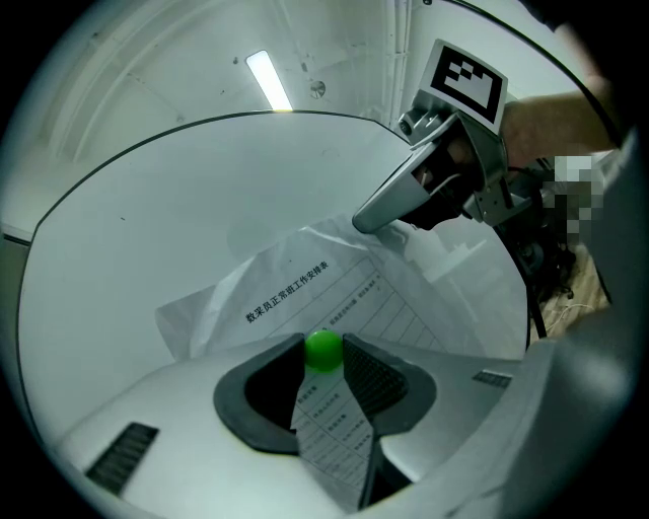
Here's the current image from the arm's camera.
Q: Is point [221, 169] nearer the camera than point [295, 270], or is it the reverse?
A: Point [295, 270]
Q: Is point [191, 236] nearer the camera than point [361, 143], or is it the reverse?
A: Point [191, 236]
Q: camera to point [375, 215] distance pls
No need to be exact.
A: 13 cm
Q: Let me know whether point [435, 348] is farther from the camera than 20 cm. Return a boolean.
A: False
